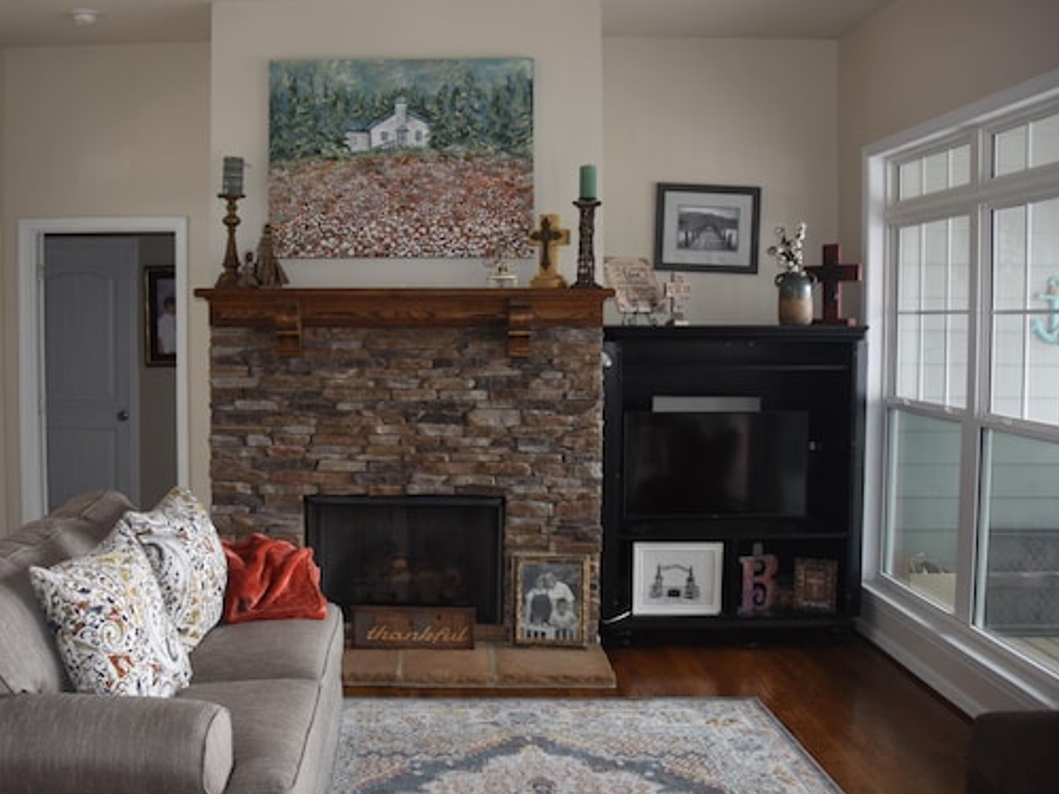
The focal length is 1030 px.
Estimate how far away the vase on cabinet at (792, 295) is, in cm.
459.8
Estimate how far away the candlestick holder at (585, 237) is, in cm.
435.2
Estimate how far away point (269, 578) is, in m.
3.385
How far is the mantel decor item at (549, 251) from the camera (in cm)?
433.6
